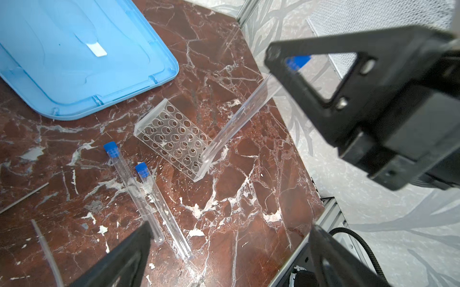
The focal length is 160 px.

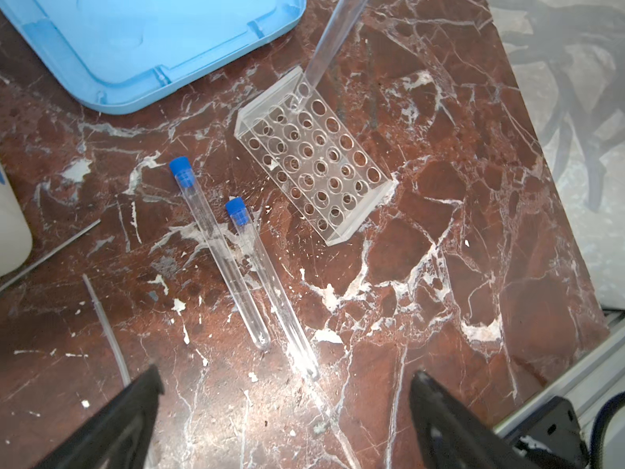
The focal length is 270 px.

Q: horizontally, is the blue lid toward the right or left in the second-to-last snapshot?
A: Left.
